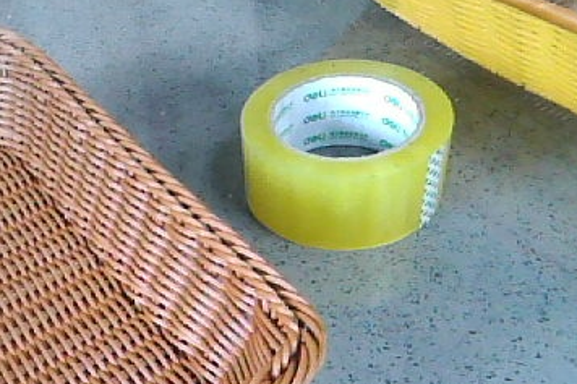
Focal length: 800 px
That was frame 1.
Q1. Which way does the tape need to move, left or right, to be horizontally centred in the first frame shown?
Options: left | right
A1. left

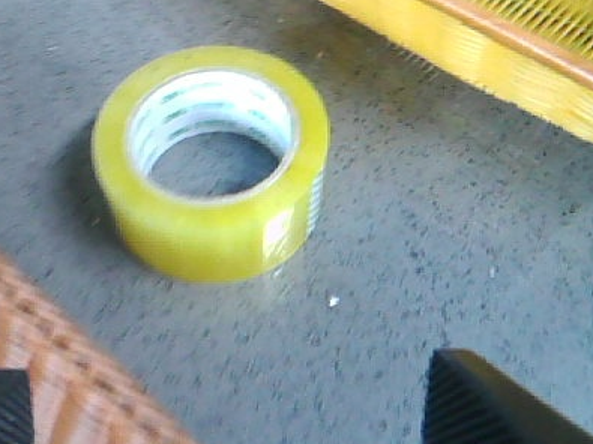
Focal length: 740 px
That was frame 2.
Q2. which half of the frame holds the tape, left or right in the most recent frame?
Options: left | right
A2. left

